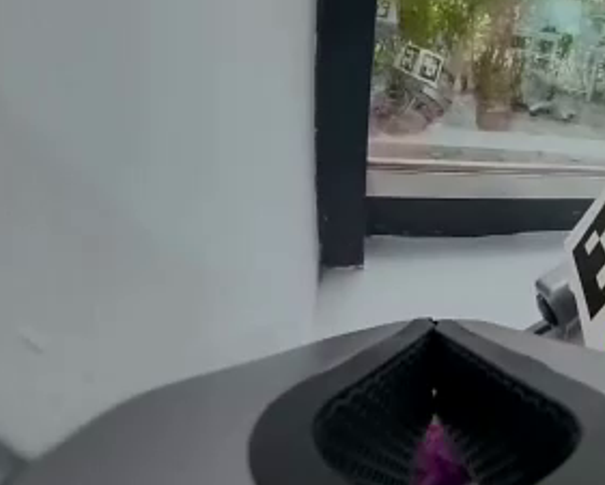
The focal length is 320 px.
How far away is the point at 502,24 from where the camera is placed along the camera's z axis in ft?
0.926

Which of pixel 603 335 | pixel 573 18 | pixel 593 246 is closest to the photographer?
pixel 603 335

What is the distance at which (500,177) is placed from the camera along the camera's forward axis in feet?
1.156

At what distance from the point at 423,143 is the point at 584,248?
1.057 feet

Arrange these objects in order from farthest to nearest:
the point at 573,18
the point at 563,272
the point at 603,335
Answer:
1. the point at 573,18
2. the point at 563,272
3. the point at 603,335

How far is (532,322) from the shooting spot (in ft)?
0.797

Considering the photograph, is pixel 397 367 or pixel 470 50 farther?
pixel 470 50

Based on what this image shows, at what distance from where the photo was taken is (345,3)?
0.622 feet

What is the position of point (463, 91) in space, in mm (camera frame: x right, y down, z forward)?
(196, -189, 344)

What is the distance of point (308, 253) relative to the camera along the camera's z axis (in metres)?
0.276

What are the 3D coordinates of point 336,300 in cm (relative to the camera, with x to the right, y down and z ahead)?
(2.9, 5.2, 30.1)

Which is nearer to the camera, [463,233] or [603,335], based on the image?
[603,335]

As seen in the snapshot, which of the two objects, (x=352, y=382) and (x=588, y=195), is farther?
(x=588, y=195)

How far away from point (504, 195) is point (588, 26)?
27.1cm

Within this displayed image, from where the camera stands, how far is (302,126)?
0.705 feet

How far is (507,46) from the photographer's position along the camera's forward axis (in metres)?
0.297

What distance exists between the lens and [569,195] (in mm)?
300

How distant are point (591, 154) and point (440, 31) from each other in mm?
303

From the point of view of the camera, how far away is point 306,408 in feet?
0.233

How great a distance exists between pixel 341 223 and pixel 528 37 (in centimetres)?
33.2

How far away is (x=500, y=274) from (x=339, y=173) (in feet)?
0.636

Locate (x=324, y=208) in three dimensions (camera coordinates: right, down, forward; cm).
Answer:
(1.8, -3.0, 29.5)

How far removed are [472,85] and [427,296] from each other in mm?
271
